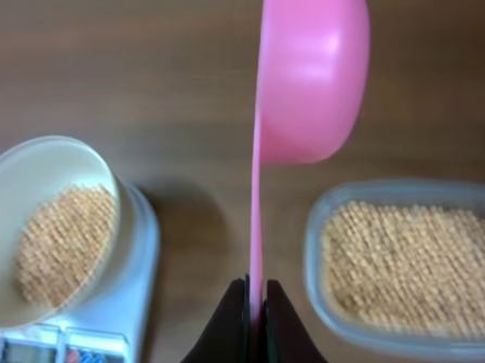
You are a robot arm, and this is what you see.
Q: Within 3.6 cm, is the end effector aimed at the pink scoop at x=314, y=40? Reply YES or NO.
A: NO.
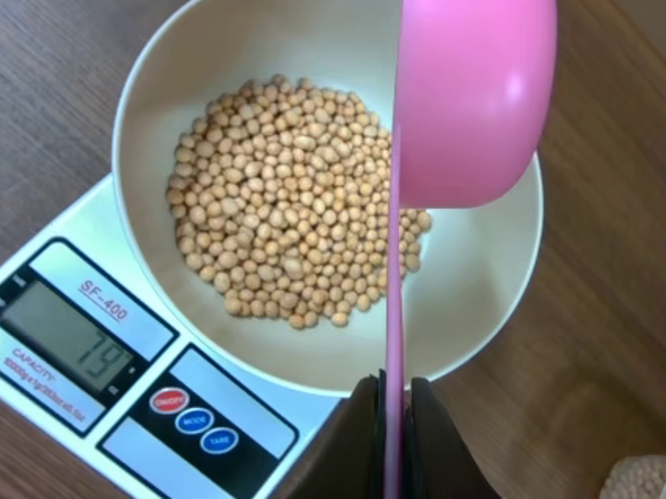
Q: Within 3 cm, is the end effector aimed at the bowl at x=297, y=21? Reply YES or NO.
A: NO.
